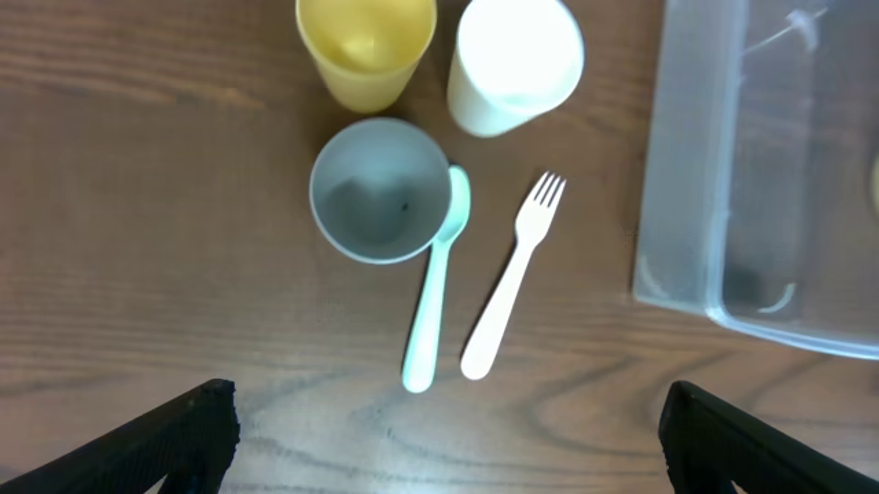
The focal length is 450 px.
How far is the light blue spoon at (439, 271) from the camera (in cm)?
32.0
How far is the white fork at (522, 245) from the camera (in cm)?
33.8
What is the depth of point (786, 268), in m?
0.38
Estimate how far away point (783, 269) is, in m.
0.38
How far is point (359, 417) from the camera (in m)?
0.31
